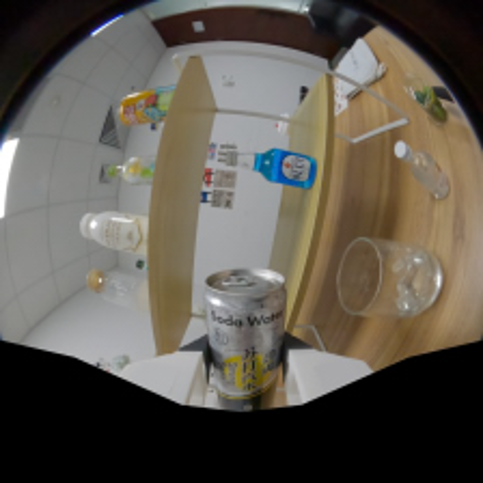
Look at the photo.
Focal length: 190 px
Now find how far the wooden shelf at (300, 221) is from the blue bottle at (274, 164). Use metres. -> 0.078 metres
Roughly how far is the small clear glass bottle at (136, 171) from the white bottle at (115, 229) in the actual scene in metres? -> 0.077 metres
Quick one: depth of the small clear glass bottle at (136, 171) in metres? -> 0.188 metres
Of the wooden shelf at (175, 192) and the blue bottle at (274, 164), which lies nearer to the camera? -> the blue bottle
